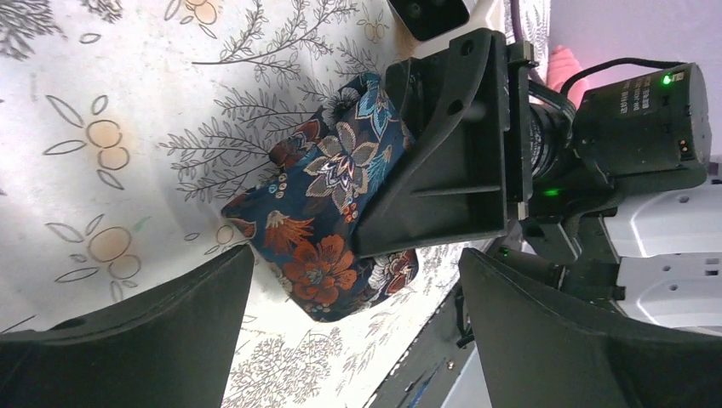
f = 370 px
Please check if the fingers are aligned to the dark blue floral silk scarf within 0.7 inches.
No
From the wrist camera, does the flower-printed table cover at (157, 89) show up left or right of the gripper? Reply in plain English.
The flower-printed table cover at (157, 89)? left.
